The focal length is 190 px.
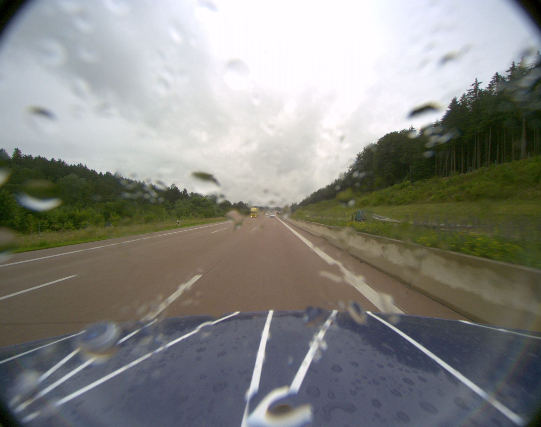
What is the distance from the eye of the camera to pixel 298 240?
11095mm

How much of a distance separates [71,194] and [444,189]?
120479 mm

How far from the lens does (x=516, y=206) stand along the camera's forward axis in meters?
23.5

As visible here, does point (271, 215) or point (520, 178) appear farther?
point (271, 215)

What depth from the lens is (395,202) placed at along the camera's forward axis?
5142cm

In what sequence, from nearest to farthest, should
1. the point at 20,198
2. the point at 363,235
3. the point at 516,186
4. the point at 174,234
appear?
the point at 363,235 → the point at 174,234 → the point at 20,198 → the point at 516,186

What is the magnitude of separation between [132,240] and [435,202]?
49343 mm

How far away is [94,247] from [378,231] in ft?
48.3

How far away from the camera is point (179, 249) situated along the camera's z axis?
9459mm

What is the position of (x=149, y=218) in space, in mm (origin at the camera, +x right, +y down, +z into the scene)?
(-25973, 675, 40306)

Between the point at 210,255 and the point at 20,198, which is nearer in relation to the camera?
the point at 210,255

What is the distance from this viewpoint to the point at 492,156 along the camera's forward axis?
53360mm

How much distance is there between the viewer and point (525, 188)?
26.0 m

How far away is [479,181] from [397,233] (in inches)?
1677

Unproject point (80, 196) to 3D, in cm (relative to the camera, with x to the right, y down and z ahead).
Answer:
(-7521, -736, 7492)

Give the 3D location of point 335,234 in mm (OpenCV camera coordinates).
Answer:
(2930, 848, 8709)

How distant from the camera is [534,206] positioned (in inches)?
848

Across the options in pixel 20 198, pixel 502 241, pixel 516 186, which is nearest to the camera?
pixel 502 241

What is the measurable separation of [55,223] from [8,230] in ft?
12.6

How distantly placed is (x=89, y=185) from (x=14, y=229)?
74.8 metres

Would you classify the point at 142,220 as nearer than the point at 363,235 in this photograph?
No

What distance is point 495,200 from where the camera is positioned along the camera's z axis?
89.1 ft

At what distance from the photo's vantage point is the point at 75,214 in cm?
2776
